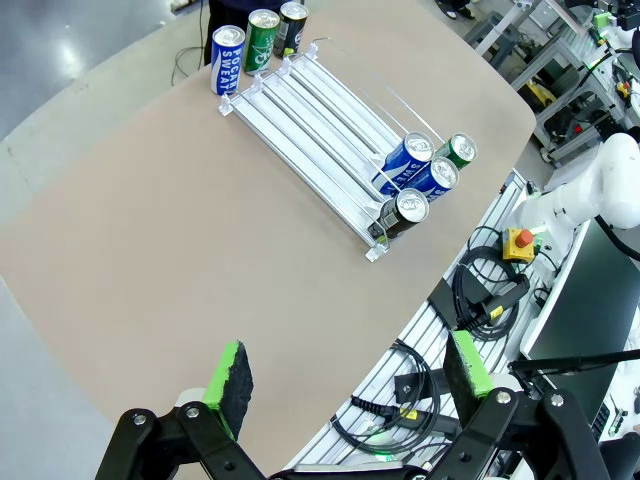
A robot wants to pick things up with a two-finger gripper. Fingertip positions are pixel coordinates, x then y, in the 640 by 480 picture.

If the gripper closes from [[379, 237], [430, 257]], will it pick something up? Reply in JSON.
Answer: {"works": false, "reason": "misses"}

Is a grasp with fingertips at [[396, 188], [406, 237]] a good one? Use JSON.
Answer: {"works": true}

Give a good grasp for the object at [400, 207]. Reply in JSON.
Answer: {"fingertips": [[400, 185], [403, 239]]}

